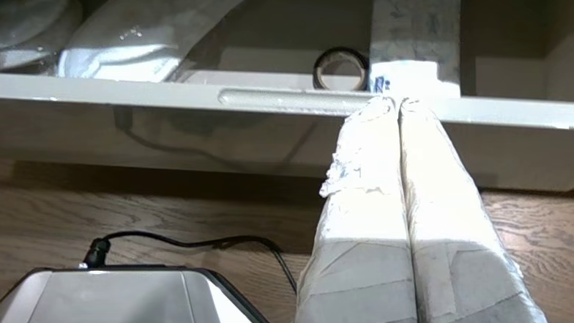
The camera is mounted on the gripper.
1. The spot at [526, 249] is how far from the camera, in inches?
32.5
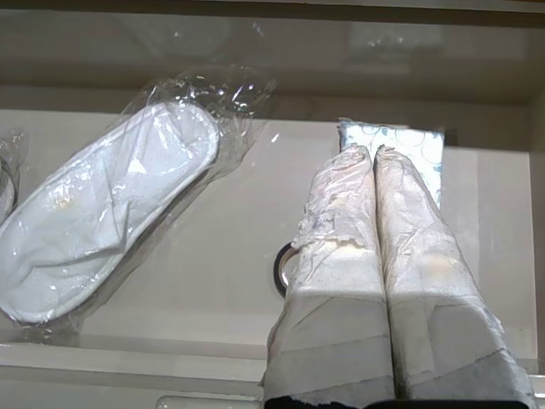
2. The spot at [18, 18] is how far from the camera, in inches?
17.4
